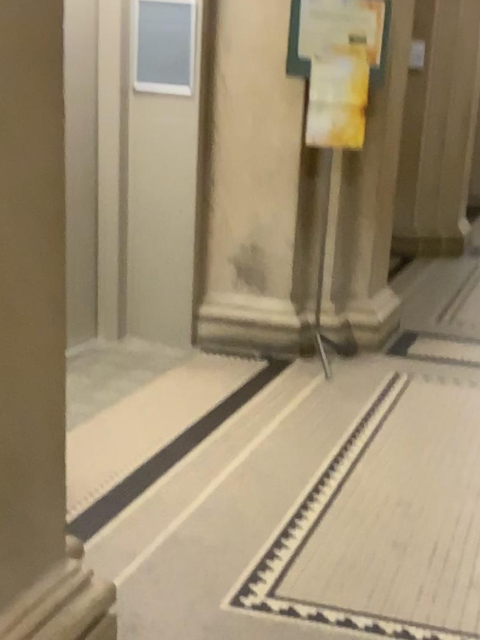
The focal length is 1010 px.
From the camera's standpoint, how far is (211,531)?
3.21 metres

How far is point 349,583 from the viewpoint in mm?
2895

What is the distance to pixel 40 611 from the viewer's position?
2184 mm

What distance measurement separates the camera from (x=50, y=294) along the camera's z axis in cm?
216

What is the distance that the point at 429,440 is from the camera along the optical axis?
4.12 metres

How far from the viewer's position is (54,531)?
231 cm

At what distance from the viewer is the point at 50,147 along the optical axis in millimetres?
2092

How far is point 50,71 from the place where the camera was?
2.05 m

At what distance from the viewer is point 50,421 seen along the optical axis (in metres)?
2.22
